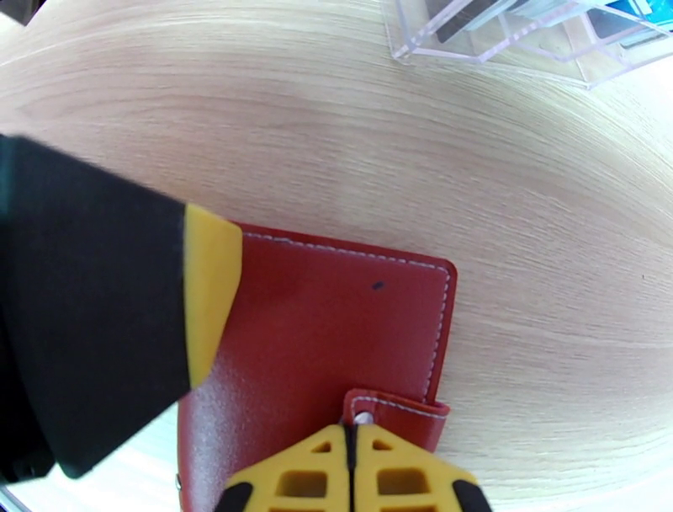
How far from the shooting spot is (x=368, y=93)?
109mm

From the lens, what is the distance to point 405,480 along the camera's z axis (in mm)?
69

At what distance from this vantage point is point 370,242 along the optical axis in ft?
0.356

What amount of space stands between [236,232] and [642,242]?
0.538ft

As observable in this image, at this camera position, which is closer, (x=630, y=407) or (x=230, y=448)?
(x=230, y=448)

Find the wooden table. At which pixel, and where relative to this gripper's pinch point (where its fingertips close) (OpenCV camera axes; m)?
(505,168), offset (0.053, -0.082, 0.022)

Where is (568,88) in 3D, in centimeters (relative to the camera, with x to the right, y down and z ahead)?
(9.6, -7.7, 11.5)

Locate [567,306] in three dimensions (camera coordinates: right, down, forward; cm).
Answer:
(8.2, 1.5, 11.3)

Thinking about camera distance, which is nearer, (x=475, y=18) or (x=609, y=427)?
(x=475, y=18)

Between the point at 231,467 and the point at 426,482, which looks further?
the point at 231,467

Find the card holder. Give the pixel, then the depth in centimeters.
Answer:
(336, 338), 9.6 centimeters

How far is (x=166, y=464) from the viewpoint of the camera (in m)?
0.103

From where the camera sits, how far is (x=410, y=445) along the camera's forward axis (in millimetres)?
75

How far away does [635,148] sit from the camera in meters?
0.117

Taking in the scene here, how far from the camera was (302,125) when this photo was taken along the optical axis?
108 millimetres

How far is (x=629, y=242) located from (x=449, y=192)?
9.1 cm

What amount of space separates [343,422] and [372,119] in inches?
3.69

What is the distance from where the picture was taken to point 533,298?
11.2 cm

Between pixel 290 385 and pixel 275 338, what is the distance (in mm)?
14
